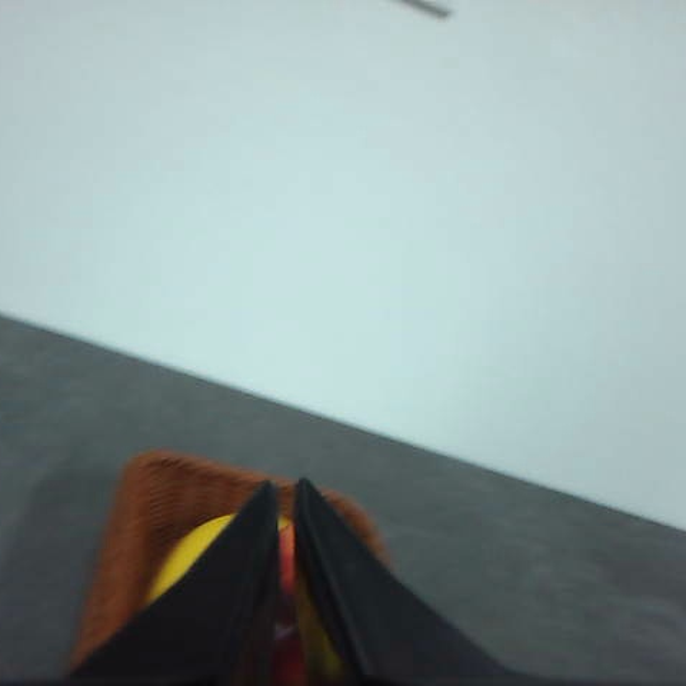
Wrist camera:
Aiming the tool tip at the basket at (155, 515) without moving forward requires 98mm to the left and 216mm down.
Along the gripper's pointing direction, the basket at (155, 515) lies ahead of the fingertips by 300mm.
